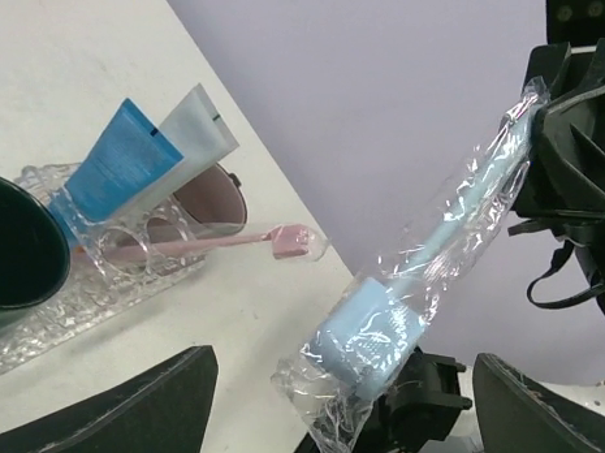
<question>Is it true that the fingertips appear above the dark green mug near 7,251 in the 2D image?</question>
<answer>no</answer>
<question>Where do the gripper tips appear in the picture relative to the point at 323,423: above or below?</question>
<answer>above</answer>
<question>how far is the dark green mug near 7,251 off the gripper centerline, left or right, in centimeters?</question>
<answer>21.7 centimetres to the left</answer>
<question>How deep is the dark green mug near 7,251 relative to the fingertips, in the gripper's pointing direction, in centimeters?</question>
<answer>14.0 centimetres</answer>
